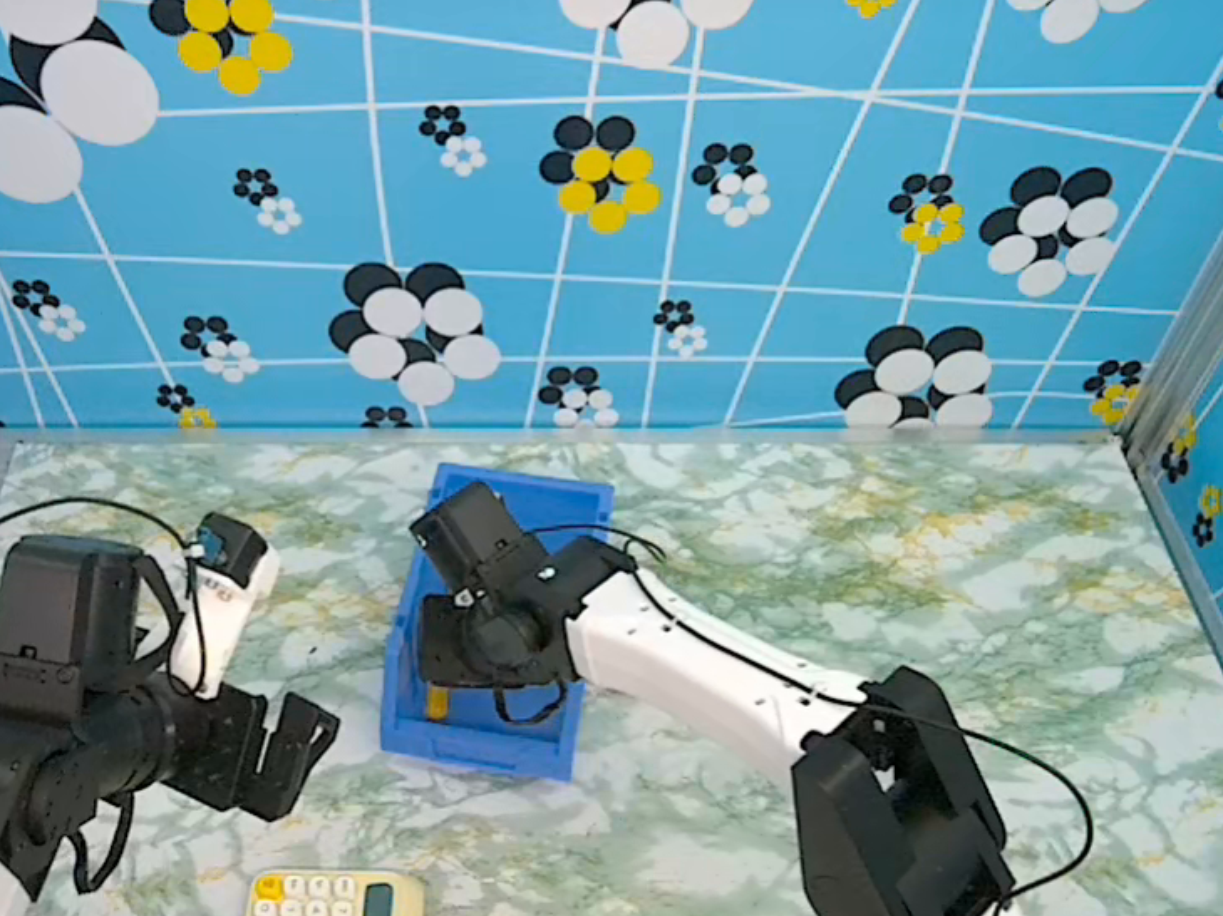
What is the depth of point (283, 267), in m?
1.10
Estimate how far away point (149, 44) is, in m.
0.96
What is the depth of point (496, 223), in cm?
108.4
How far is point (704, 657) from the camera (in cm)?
67.3
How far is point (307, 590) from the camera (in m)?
1.11
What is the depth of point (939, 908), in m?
0.61
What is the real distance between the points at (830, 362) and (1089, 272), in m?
0.24
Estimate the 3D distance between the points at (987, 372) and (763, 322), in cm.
23.6
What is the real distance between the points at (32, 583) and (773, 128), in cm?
73.7
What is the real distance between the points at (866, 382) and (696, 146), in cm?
32.4
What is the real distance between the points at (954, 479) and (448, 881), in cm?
63.0
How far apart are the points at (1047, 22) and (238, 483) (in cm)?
78.8
